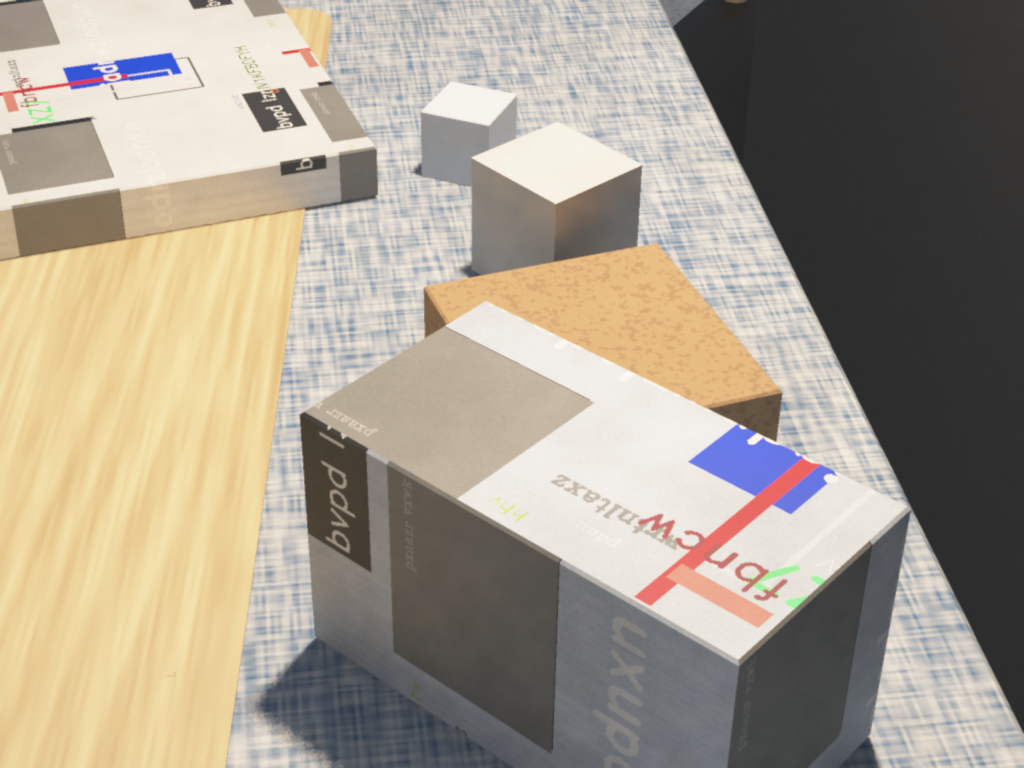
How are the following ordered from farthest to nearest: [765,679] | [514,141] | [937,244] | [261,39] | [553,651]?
[937,244], [261,39], [514,141], [553,651], [765,679]

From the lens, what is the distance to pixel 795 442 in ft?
1.793

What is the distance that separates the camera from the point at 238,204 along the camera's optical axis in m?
0.644

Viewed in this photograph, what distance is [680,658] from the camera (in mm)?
376

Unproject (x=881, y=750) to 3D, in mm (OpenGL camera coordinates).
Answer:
(91, -90, -445)

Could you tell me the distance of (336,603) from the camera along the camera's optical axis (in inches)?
18.09

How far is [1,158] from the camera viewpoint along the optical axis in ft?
2.102

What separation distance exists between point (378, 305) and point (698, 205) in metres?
0.133

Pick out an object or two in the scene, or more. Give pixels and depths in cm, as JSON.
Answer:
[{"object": "box", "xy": [593, 560], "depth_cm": 38.9}]

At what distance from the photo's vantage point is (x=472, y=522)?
40.4 cm

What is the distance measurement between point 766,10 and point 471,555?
83.3 centimetres

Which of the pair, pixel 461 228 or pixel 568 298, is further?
pixel 461 228

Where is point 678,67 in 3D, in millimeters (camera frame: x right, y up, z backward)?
(70, 132, -757)

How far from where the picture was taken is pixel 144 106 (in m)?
0.675

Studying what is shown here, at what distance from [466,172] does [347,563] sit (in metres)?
0.254

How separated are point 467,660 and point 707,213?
274 mm

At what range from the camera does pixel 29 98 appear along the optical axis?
0.679 meters

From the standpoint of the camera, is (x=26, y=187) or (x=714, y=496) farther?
(x=26, y=187)
